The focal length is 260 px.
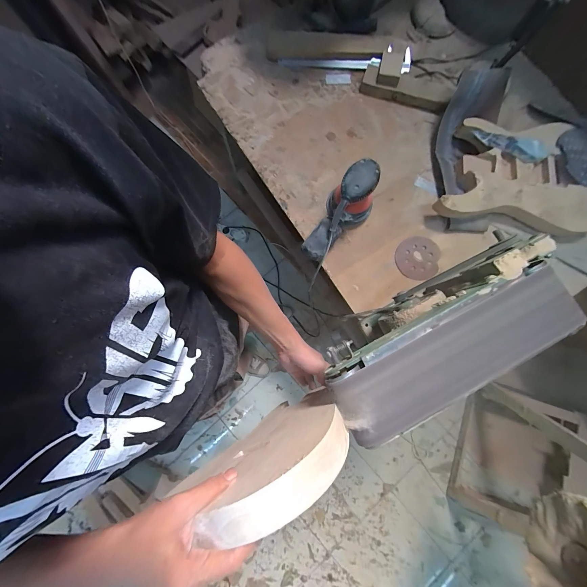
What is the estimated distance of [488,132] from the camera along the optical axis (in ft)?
2.186

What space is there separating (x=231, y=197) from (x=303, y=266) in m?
0.548

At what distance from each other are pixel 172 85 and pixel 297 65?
931 mm

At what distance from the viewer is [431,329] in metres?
0.394

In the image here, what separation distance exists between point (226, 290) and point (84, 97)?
0.940 feet

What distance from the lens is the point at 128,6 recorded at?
3.591 feet

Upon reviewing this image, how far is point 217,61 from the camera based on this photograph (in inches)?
28.83

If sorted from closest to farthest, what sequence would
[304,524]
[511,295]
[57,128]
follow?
[57,128], [511,295], [304,524]

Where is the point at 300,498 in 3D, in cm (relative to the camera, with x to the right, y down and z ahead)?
(0.7, 19.6, 24.8)

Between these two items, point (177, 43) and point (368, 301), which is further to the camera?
point (177, 43)

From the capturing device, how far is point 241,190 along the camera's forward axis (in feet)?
4.353

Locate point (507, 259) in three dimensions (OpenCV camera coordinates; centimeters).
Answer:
(34.5, -5.4, 41.7)

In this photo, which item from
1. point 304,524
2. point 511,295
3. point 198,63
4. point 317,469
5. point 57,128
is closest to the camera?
point 57,128

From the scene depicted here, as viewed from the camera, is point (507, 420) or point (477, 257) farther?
point (507, 420)

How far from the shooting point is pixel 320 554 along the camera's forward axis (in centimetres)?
117.2

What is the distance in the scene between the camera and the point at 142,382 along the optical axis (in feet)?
0.883

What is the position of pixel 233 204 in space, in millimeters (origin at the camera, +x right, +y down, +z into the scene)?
(-325, -476, 1395)

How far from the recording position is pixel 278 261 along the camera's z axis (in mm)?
1403

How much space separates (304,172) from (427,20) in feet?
1.867

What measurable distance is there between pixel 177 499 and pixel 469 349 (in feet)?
1.391

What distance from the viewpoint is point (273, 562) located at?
1.195 m

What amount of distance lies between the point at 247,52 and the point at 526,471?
2.001 meters

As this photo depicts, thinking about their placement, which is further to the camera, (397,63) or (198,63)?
(198,63)
